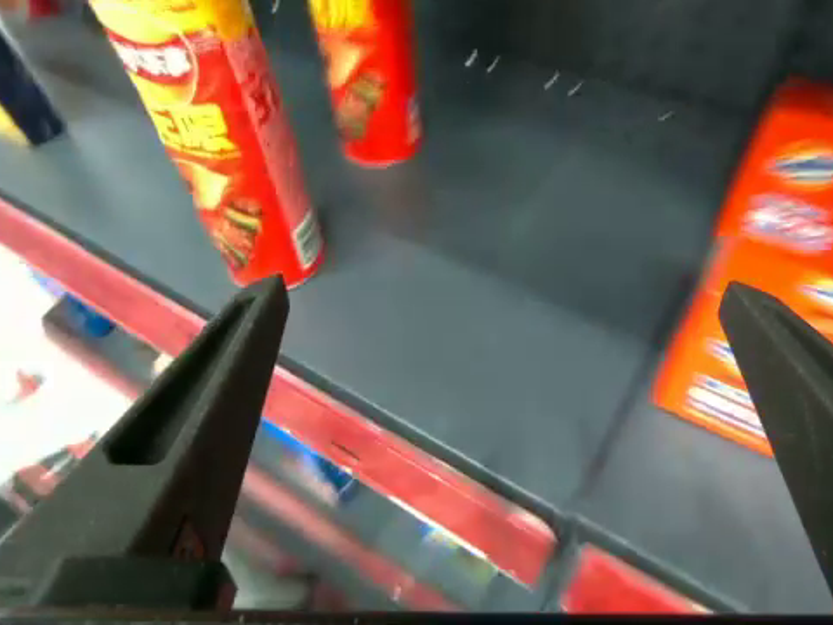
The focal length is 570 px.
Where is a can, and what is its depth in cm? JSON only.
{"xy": [190, 51], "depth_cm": 24.7}
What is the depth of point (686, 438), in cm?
30.4
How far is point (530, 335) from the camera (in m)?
0.35
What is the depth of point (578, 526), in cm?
27.9
